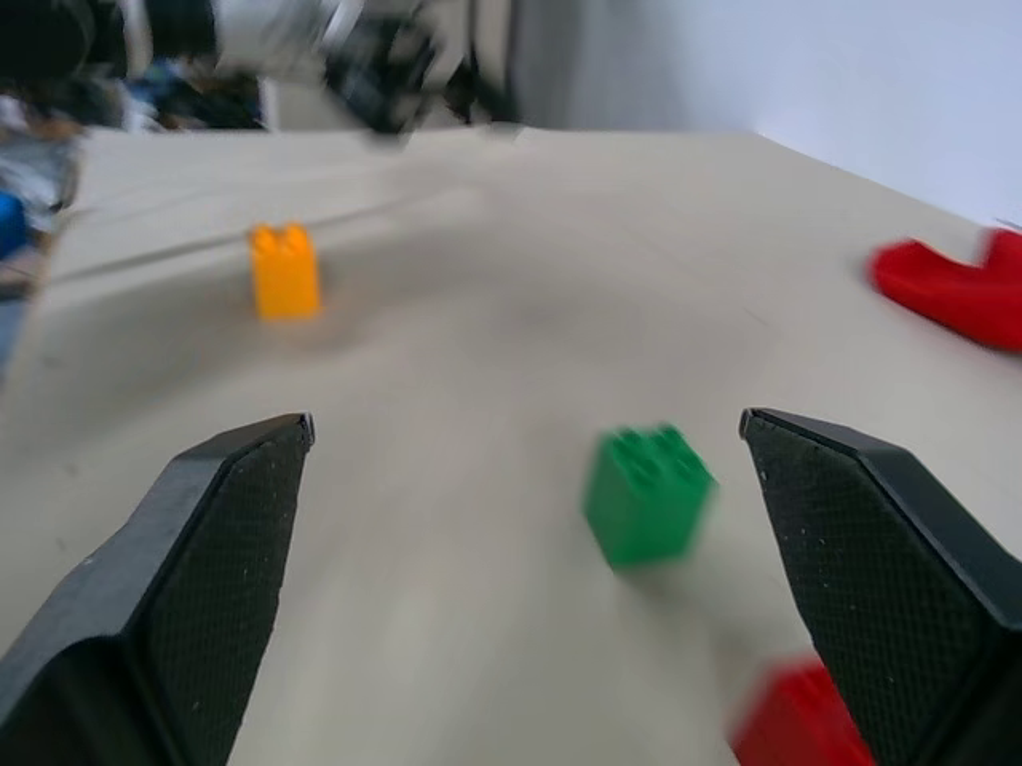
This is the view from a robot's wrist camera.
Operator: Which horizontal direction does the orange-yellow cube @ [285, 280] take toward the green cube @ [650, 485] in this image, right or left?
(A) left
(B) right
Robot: B
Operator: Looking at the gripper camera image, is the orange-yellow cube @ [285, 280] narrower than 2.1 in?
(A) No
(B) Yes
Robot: B
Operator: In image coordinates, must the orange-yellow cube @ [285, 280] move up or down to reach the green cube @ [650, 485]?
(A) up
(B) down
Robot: B
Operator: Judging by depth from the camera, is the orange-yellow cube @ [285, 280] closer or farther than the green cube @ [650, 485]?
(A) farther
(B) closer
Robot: A
